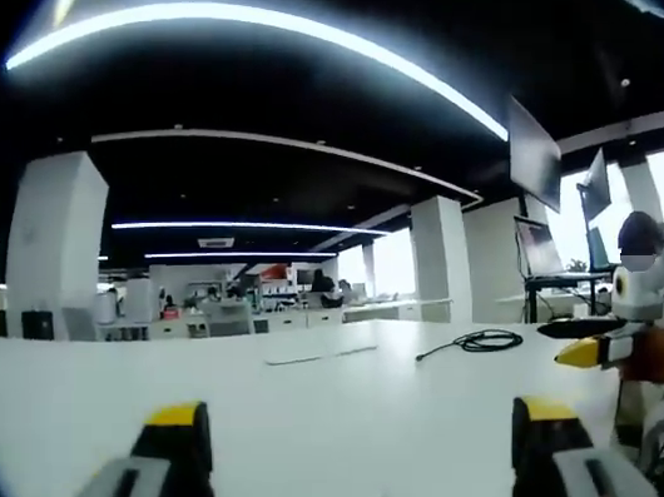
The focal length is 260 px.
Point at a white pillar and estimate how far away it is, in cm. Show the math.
Pixel: (436, 219)
Edges: (415, 263), (468, 257)
Apparent size = √((468 - 415)² + (263 - 257)²) = 53 px
Real size ≈ 101.3 cm
Distance from the camera = focal length × real size / apparent size = 260 × 101.3 / 53 = 496.9 cm
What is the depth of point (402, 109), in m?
2.400
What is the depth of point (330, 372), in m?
0.479
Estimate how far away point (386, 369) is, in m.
0.472
